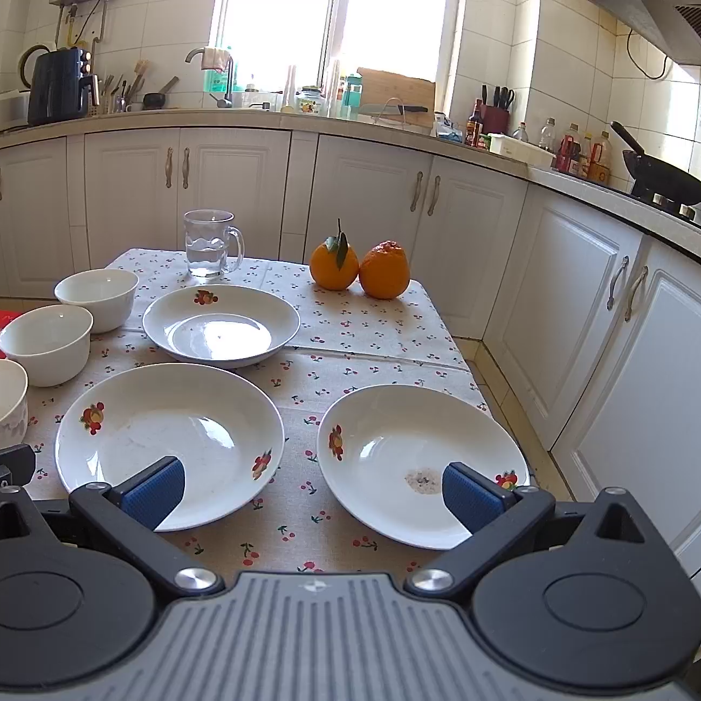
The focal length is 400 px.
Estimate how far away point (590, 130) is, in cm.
118.7
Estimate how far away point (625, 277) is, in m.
0.72
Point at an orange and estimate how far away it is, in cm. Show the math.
Pixel: (383, 273)
Opposite edges: (384, 241), (384, 299)
Size in pixels = 299 - 241 = 58 px
Actual size: about 9.0 cm
Depth = focal length * actual size / size in pixels = 400 * 9.0 / 58 = 62.1 cm
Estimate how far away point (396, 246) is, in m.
0.60
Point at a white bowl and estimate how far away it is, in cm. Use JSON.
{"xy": [48, 339], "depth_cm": 37.6}
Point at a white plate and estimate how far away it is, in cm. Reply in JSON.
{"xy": [401, 434], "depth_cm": 35.9}
